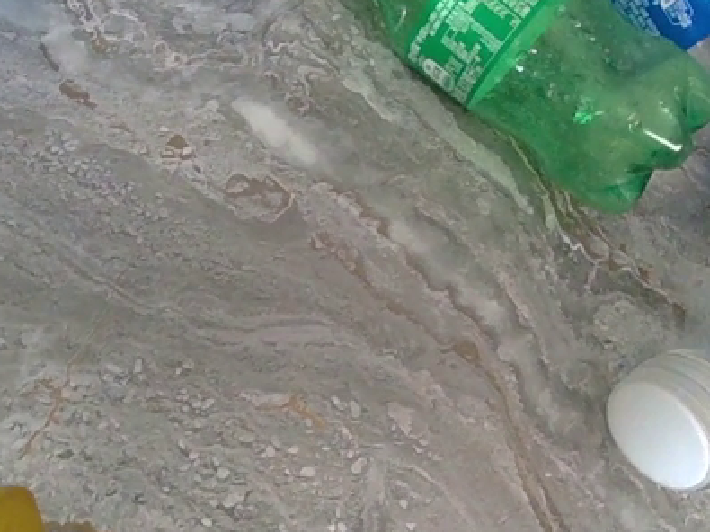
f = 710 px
Prompt: If the green bottle stays put, does the gripper need to shift left to align with it? (Y/N)
Response: N.

Prompt: Suppose the gripper extends 33 cm forward. Do the fingertips end up beyond the point level with the green bottle? (Y/N)
Response: Y.

Prompt: Quick one: down or up in the image to get the gripper lined up with the green bottle?
Response: Up.

